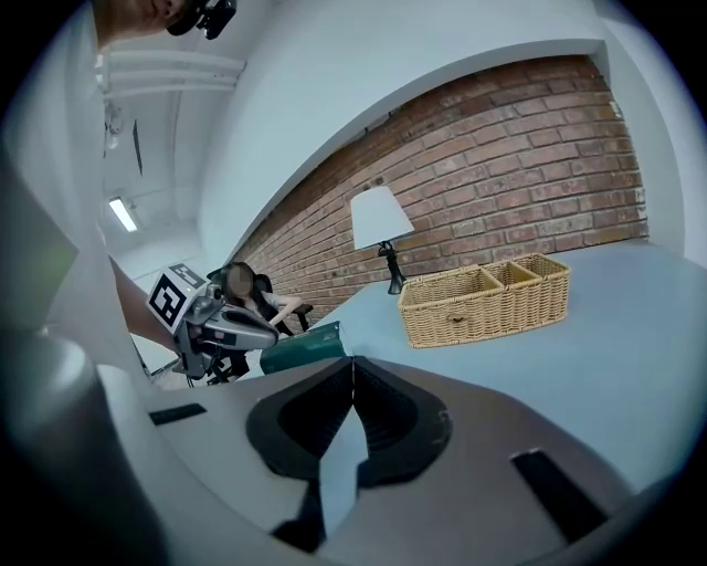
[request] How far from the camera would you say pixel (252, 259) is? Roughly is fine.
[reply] Approx. 1783 millimeters
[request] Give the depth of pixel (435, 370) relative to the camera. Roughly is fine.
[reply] Approx. 223 millimeters
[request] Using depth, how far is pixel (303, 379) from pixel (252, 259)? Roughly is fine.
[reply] Approx. 2090 millimeters
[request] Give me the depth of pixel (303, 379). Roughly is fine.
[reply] Approx. 74 millimeters
